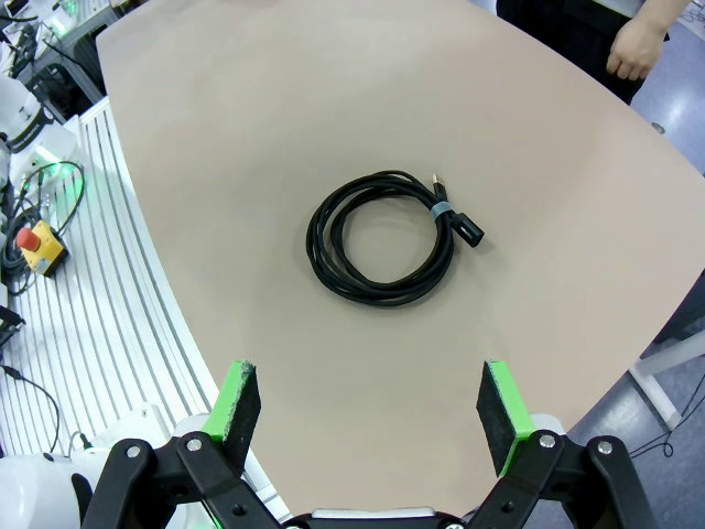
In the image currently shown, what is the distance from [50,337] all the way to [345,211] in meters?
0.608

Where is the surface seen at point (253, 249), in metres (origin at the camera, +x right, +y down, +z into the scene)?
(-0.102, -0.024, 0.398)

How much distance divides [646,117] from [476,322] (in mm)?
1913

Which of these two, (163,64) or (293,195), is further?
(163,64)

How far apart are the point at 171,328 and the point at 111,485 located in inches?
20.19

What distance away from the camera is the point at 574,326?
1.047 feet

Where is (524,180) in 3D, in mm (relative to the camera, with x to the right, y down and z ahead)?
(179, -98, 385)

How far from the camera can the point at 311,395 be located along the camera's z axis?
0.331 m

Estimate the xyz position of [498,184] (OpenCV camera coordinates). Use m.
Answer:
(0.149, -0.091, 0.387)

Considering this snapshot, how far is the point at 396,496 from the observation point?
28.8cm

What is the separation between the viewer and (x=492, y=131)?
415 mm

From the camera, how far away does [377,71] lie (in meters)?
0.482

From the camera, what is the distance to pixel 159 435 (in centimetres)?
46.1

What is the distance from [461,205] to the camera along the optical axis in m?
0.383

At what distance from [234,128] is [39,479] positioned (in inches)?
18.23

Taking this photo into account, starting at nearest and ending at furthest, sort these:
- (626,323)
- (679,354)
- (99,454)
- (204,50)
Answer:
1. (626,323)
2. (99,454)
3. (204,50)
4. (679,354)

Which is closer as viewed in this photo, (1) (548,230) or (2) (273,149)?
(1) (548,230)

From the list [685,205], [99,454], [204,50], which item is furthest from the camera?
[204,50]

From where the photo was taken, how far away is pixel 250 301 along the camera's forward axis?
1.229ft

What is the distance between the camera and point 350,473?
300mm

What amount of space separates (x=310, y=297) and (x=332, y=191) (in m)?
0.118

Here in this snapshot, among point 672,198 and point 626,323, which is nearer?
point 626,323

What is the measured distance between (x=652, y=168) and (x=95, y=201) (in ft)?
3.067
